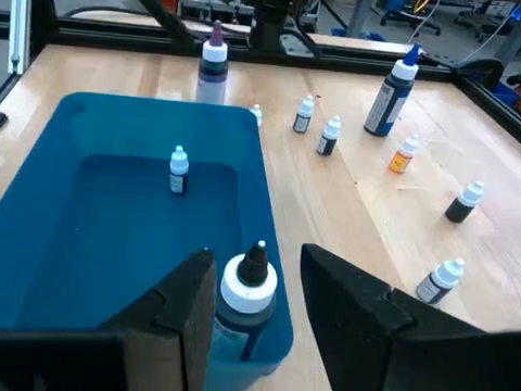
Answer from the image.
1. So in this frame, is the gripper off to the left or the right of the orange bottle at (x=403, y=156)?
left
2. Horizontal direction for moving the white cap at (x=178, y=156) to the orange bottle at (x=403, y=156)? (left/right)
right
